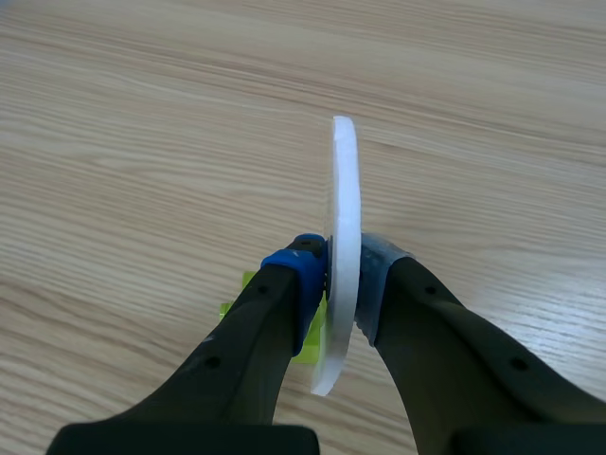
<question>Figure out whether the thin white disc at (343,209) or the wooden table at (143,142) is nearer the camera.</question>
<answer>The thin white disc is nearer the lens.</answer>
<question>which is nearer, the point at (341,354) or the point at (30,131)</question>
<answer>the point at (341,354)</answer>
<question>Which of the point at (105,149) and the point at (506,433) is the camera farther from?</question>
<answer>The point at (105,149) lies farther out.</answer>
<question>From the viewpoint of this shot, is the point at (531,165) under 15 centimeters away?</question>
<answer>nope</answer>
